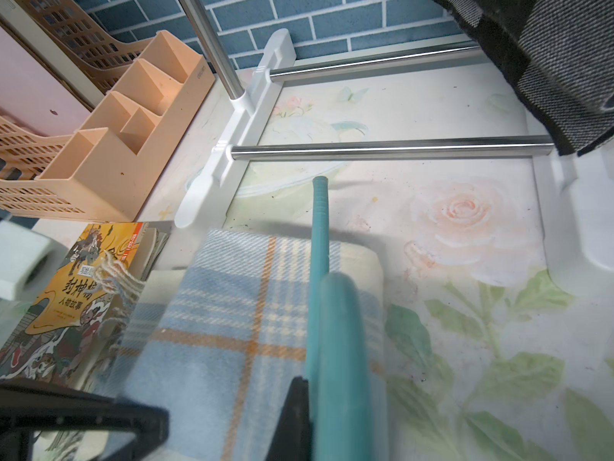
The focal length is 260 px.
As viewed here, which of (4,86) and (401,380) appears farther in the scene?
(4,86)

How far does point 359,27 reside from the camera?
1.505ft

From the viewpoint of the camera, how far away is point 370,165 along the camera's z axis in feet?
1.056

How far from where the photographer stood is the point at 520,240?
23.0cm

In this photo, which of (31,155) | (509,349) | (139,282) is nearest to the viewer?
(509,349)

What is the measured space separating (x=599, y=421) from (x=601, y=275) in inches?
3.47

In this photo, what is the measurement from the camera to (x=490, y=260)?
229 millimetres

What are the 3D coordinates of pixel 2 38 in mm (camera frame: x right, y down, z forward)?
(-348, -204, 307)

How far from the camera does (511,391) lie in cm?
18.0

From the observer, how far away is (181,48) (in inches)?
19.22

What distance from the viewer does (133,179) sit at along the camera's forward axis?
37.4 cm

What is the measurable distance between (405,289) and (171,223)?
31.3cm

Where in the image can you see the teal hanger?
(319, 223)

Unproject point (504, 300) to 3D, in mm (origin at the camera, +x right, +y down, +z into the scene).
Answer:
(162, 54, 210)

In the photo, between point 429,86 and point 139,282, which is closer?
point 139,282

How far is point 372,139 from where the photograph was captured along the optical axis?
0.343 m

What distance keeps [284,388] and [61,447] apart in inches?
8.71

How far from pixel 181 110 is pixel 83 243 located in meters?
0.247
